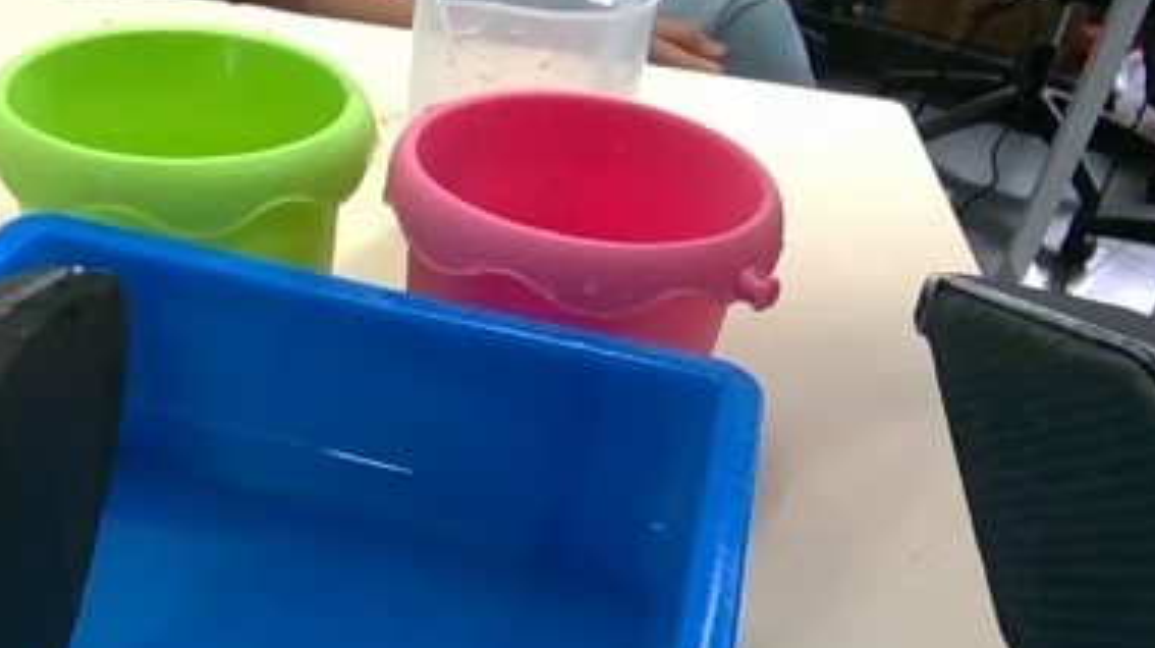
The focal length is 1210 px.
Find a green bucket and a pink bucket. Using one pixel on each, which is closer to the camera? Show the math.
Green bucket: at (249, 172), depth ≈ 32.8 cm
Pink bucket: at (594, 212), depth ≈ 40.8 cm
Comparison: 32.8 < 40.8
Answer: green bucket
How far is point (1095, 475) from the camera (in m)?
0.076
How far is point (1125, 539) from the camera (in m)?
0.072
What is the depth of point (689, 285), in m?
0.308
